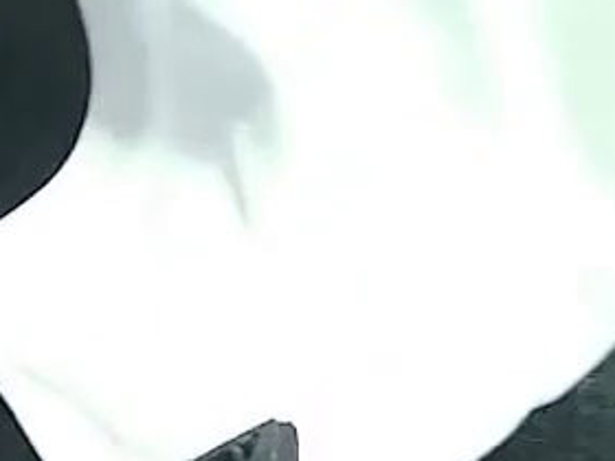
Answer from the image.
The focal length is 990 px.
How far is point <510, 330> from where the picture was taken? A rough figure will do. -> 163 millimeters
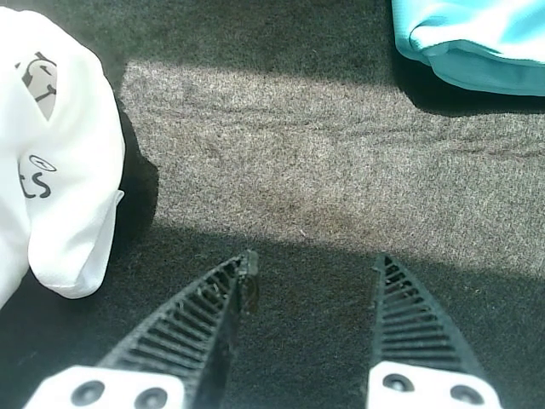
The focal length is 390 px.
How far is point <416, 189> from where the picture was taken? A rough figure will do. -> 213 millimeters
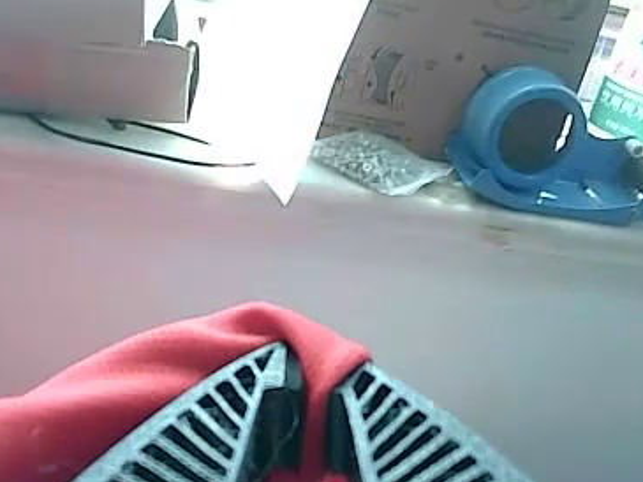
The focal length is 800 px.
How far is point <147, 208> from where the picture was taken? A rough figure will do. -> 488 millimeters
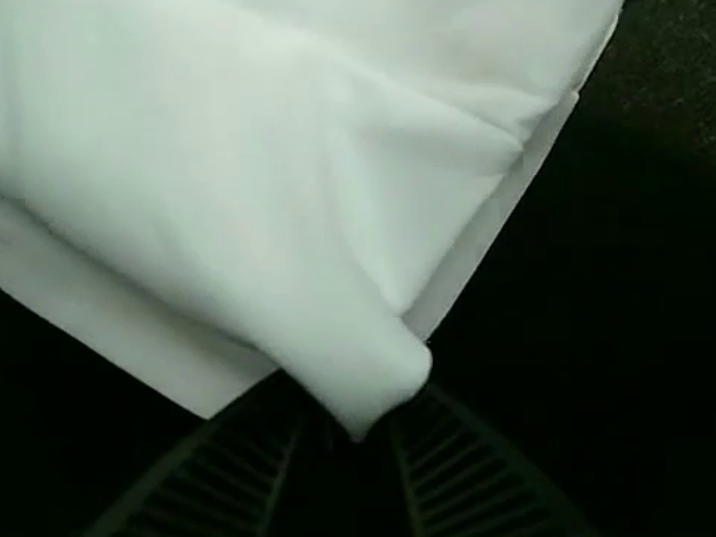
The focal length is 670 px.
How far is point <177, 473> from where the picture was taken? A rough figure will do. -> 101 millimeters
